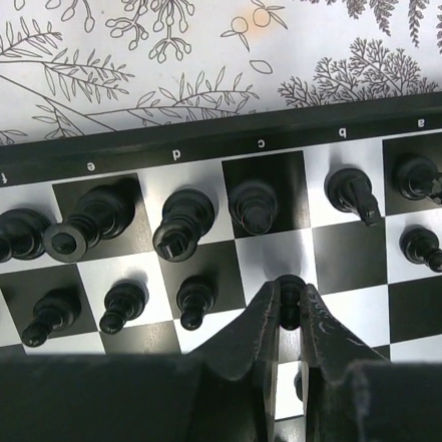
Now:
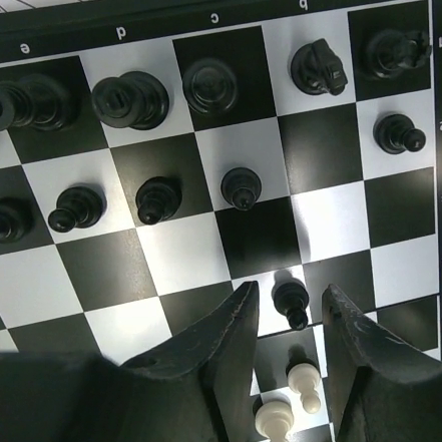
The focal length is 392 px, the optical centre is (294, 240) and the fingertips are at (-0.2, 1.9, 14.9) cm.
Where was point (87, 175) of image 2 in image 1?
[133, 273]
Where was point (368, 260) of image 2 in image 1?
[387, 354]
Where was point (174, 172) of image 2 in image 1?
[213, 273]
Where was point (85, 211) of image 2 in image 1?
[130, 308]
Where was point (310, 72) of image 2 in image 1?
[345, 200]
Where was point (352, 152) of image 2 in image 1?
[378, 260]
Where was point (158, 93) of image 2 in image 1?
[205, 209]
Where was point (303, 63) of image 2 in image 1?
[339, 188]
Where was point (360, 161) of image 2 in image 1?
[385, 267]
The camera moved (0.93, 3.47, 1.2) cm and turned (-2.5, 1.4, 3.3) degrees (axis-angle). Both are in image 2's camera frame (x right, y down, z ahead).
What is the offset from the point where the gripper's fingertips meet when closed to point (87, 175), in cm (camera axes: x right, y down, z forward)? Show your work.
Match in image 1: (133, 273)
Lens distortion: small
Corrected for the turn = (133, 273) rotated by (2.5, -1.4, -3.3) degrees = (124, 266)
Shift in y = 266 − 175 = 91 px
Pixels from centre = 266 − 240 = 26 px
Depth = (focal length × move down − pixels from centre × move ahead) / shift = (392 × 3.47 − 26 × 1.2) / 91 = (1360.24 − 31.2) / 91 = 1329.04 / 91 = 14.6 cm
Right of the camera = (x − centre x) × depth / focal length = (87 − 294) × 14.6 / 392 = -7.7 cm
Down from the camera = (y − centre y) × depth / focal length = (175 − 240) × 14.6 / 392 = -2.4 cm
Offset = (right, down, depth) − fingertips = (-7.7, -2.4, 14.6) − (-0.2, 1.9, 14.9) = (-7.5, -4.3, -0.3) cm
Is that point where the fingertips would close? no
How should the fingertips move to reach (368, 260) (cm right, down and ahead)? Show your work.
Match in image 1: (387, 354)
Lens distortion: small
Corrected for the turn = (387, 354) rotated by (2.5, -1.4, -3.3) degrees = (382, 330)
Shift in y = 330 − 260 = 70 px
Pixels from centre = 330 − 240 = 90 px
Depth = (focal length × move down − pixels from centre × move ahead) / shift = (392 × 3.47 − 90 × 1.2) / 70 = (1360.24 − 108) / 70 = 1252.24 / 70 = 17.9 cm
Right of the camera = (x − centre x) × depth / focal length = (368 − 294) × 17.9 / 392 = 3.4 cm
Down from the camera = (y − centre y) × depth / focal length = (260 − 240) × 17.9 / 392 = 0.9 cm
Offset = (right, down, depth) − fingertips = (3.4, 0.9, 17.9) − (-0.2, 1.9, 14.9) = (3.6, -1.0, 3.0) cm
Is that point where the fingertips would close? no
